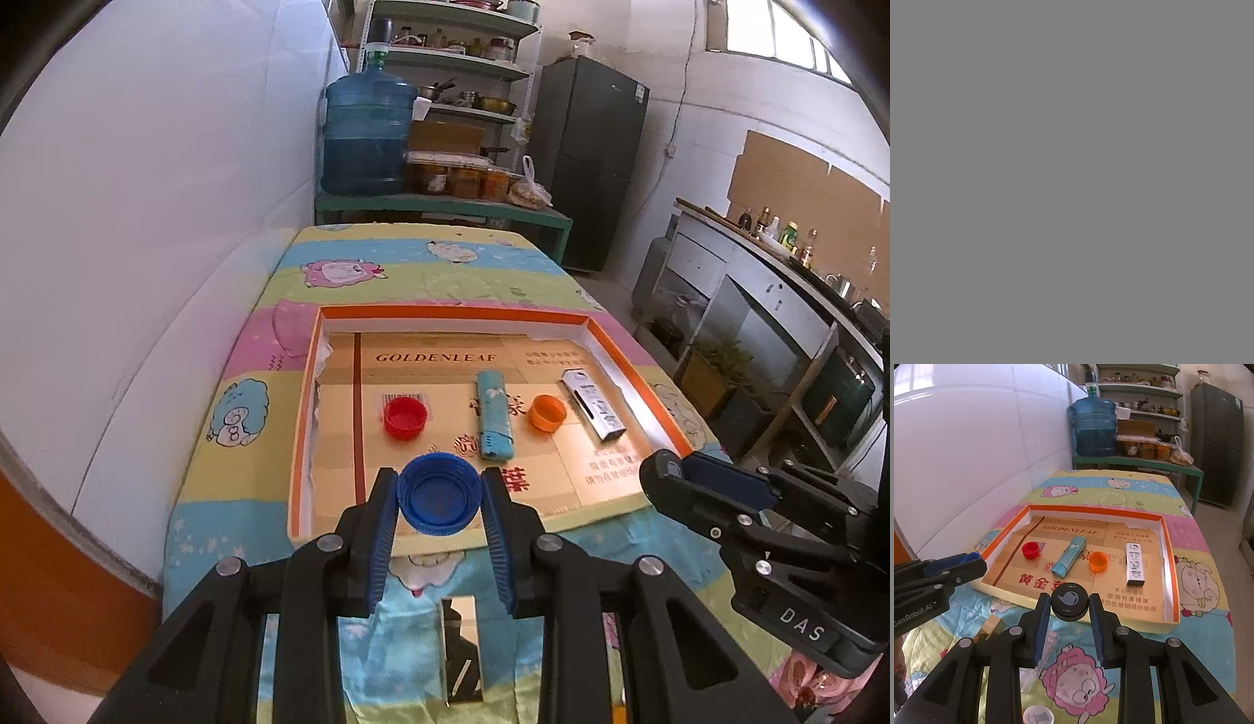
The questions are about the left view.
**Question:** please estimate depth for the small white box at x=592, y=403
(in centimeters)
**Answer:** I'd estimate 28.0 cm.

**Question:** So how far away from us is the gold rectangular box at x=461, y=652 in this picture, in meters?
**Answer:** That's 0.130 m.

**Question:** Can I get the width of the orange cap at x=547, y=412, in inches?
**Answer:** Best guess: 1.2 in.

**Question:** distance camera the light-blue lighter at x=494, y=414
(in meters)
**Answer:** Somewhere near 0.252 m.

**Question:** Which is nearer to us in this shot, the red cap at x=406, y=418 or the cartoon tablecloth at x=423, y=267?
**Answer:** The red cap is nearer.

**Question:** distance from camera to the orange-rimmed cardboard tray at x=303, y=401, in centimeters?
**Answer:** The camera is 22.0 cm from the orange-rimmed cardboard tray at x=303, y=401.

